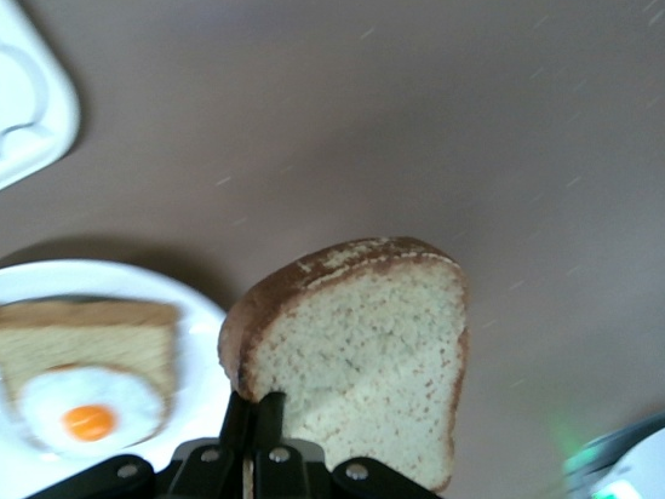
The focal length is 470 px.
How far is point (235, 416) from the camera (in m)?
0.140
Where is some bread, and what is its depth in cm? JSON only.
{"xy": [355, 330], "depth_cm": 16.1}
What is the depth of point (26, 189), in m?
0.267
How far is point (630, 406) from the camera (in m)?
0.498
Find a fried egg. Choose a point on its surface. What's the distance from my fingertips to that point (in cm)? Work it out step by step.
Where the fingertips would meet: at (259, 421), depth ≈ 16.4 cm
Fried egg: at (86, 411), depth ≈ 31.0 cm
Ahead = object depth - fingertip depth = 31.0 - 16.4 = 14.6 cm
Right of the fingertips ≈ -12.5 cm
Down from the fingertips ≈ 4.7 cm
Distance = √(ahead² + right² + down²) = √(14.6² + (-12.5)² + 4.7²) = 19.8 cm
